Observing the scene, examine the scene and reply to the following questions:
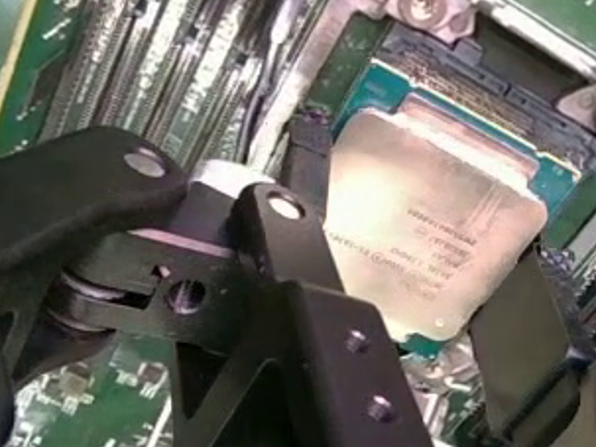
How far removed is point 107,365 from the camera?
0.657ft

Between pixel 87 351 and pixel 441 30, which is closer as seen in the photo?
pixel 87 351

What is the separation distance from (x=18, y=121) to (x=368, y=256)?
68mm

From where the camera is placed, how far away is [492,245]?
147 millimetres

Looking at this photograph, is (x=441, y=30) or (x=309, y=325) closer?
(x=309, y=325)

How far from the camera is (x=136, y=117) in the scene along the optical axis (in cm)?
16.1

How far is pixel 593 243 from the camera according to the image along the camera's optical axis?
0.165 metres

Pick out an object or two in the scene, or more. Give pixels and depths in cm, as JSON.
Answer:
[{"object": "cpu", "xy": [423, 201], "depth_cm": 14.3}]

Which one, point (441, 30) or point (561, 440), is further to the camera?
point (441, 30)

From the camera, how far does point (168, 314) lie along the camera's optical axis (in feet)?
0.346

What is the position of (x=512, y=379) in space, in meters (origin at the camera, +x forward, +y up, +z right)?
(0.134, -0.027, 0.038)

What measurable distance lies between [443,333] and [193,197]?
0.069 m

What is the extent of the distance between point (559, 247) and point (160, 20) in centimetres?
9.5

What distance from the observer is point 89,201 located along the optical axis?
0.310 ft

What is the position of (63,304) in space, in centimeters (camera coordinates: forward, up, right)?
(10.1, -1.0, -3.0)

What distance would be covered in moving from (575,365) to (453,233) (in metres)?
0.035

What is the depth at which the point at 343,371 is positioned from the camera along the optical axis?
0.079 m

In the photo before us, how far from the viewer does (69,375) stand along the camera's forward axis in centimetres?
20.3
